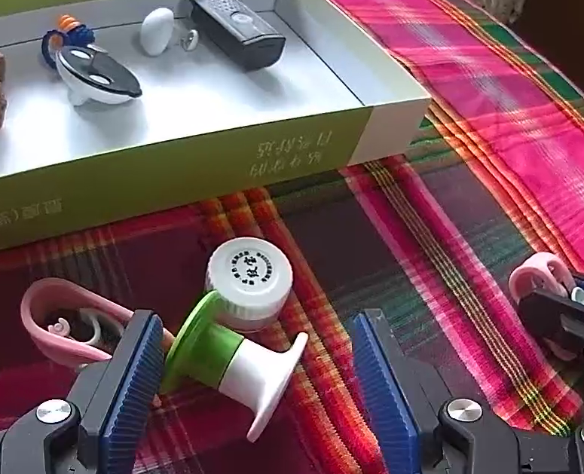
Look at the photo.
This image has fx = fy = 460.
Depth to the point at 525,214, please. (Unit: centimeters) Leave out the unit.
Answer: 22.0
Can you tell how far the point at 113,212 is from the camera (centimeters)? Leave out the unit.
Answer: 15.6
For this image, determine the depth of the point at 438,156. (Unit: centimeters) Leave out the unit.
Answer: 23.0
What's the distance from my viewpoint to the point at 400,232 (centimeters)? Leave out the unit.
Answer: 19.4
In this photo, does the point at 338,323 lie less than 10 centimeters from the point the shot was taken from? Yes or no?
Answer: no
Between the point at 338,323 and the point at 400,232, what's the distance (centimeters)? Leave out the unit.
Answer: 5.5
